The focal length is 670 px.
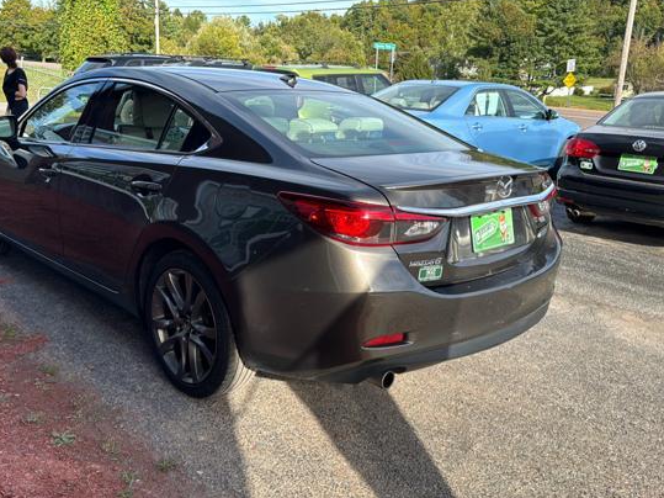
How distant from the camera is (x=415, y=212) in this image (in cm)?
274

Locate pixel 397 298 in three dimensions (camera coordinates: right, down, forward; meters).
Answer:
(0.26, 0.20, 2.72)

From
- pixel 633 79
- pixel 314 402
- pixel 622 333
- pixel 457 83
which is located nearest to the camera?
pixel 314 402

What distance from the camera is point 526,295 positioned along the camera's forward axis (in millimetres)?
3266

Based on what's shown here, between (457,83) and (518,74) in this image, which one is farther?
(518,74)

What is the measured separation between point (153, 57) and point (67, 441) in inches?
355

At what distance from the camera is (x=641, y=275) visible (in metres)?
6.02

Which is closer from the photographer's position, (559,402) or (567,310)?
(559,402)

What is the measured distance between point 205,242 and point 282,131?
67 cm

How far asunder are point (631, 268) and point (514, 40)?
6873 centimetres

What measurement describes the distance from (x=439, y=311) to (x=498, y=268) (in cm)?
49

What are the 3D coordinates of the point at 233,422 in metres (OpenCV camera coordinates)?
(-0.48, 0.84, 3.23)

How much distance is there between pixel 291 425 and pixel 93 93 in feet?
7.92

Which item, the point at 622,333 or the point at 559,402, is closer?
the point at 559,402

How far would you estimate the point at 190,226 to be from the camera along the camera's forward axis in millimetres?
3127

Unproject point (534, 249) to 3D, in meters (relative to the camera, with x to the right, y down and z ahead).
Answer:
(1.02, 0.00, 3.44)

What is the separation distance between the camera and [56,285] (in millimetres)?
4885

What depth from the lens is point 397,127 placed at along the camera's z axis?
3847mm

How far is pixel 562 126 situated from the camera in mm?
10012

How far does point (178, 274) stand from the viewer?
10.9 ft

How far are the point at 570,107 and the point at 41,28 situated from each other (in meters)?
60.9

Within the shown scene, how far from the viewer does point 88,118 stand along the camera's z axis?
162 inches

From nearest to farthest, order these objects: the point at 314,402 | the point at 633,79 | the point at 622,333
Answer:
the point at 314,402, the point at 622,333, the point at 633,79
